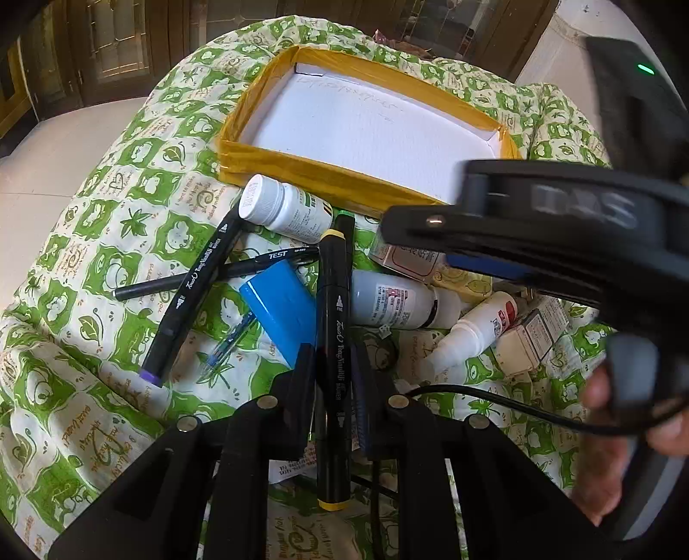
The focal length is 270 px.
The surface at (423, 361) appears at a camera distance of 15 cm.
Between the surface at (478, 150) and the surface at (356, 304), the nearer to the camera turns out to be the surface at (356, 304).
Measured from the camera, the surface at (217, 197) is 18 cm away.
